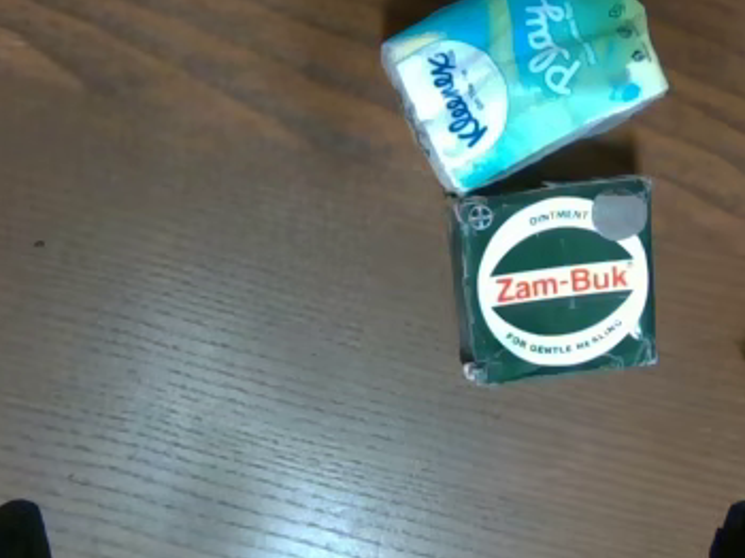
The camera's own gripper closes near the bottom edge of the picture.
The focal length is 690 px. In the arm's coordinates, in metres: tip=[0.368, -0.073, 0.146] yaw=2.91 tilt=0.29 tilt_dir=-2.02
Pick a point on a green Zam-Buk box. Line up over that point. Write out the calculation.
Green Zam-Buk box: at (552, 265)
Where the gripper would land: (345, 319)
Offset right in the picture ≈ 0.067 m
Offset up in the picture ≈ 0.023 m
Picture right, in the arm's axes = (cos(yaw), sin(yaw)) = (cos(2.91), sin(2.91)) = (-0.973, 0.230)
Picture up, in the arm's axes = (-sin(yaw), cos(yaw)) = (-0.230, -0.973)
Move = offset right * picture right + offset up * picture up = 0.067 * (-0.973, 0.230) + 0.023 * (-0.230, -0.973) = (-0.070, -0.007) m
New position = tip + move = (0.368, -0.073) + (-0.070, -0.007) = (0.298, -0.080) m
Length of the move = sqrt((-0.070)^2 + (-0.007)^2) = 0.070 m
Lined up already (within 0.02 m)? 0.070 >= 0.02, so no
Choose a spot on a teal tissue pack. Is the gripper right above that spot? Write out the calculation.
Teal tissue pack: at (524, 67)
Where the gripper would land: (345, 319)
Offset right in the picture ≈ 0.051 m
Offset up in the picture ≈ 0.083 m
Picture right, in the arm's axes = (cos(yaw), sin(yaw)) = (cos(2.91), sin(2.91)) = (-0.973, 0.230)
Picture up, in the arm's axes = (-sin(yaw), cos(yaw)) = (-0.230, -0.973)
Move = offset right * picture right + offset up * picture up = 0.051 * (-0.973, 0.230) + 0.083 * (-0.230, -0.973) = (-0.069, -0.069) m
New position = tip + move = (0.368, -0.073) + (-0.069, -0.069) = (0.299, -0.142) m
Length of the move = sqrt((-0.069)^2 + (-0.069)^2) = 0.098 m
Lined up (within 0.02 m)? 0.098 >= 0.02, so no
